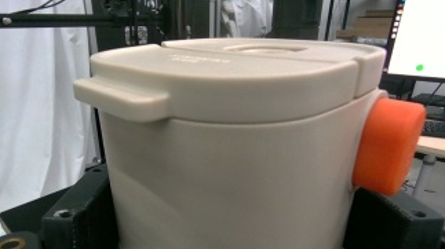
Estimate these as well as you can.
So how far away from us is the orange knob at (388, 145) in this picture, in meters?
0.063 m
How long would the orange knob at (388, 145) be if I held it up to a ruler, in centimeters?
2.0 cm
